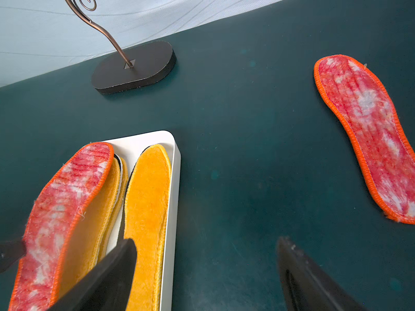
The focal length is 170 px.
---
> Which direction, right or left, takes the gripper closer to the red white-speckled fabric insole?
Right
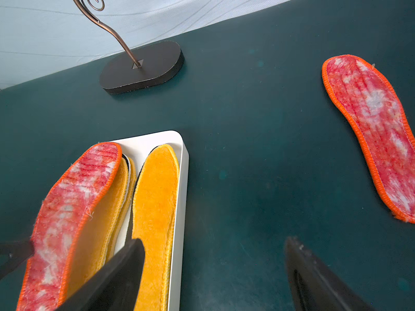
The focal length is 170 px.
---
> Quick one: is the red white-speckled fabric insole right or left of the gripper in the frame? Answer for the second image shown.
Right
